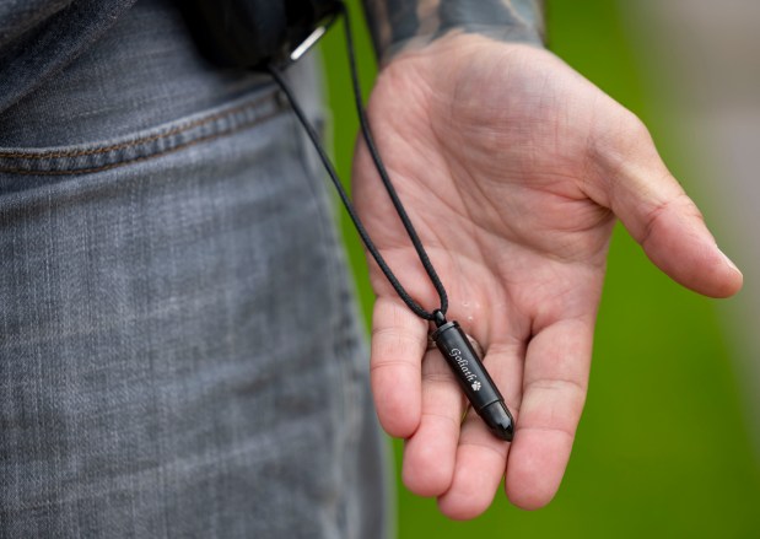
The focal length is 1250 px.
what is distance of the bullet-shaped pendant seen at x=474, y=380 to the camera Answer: 39.1 centimetres
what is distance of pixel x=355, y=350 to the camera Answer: 46.0 centimetres
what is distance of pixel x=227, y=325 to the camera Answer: 41.8 centimetres
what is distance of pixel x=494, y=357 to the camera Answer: 41.2 centimetres
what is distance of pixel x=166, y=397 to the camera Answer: 40.3 centimetres
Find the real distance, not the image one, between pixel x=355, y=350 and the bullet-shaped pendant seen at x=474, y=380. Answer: 7.9 centimetres
